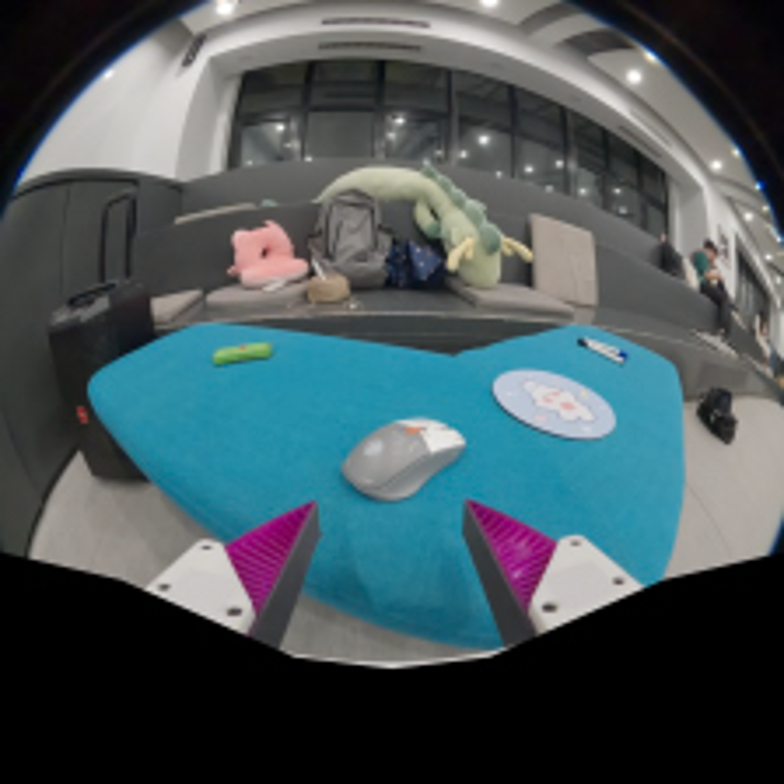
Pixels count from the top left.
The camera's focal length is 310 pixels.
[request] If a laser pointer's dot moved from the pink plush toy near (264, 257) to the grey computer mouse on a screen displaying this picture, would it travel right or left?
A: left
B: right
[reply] B
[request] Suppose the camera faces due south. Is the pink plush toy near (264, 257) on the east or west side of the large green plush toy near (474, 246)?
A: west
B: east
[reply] B
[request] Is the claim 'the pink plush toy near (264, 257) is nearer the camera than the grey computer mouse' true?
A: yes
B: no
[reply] B
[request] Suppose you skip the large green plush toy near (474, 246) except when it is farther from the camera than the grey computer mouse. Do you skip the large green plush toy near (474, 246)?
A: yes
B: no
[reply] B
